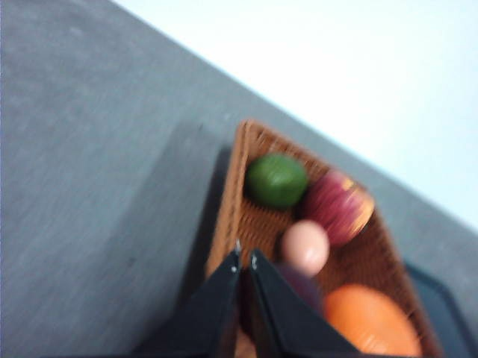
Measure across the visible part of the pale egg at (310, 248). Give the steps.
Real size ≈ 4.4 cm
Edges: (285, 232), (327, 259)
Size in pixels = √((327 − 285)² + (259 − 232)²) = 50 px
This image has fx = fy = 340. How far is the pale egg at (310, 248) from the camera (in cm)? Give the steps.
Distance from the camera = focal length × real size ÷ size in pixels = 340 × 4.4 ÷ 50 = 29.9 cm
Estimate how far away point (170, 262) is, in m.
0.265
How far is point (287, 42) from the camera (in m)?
0.669
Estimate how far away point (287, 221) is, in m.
0.381
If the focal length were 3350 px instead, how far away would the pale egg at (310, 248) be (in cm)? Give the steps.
Distance from the camera = focal length × real size ÷ size in pixels = 3350 × 4.4 ÷ 50 = 294.8 cm
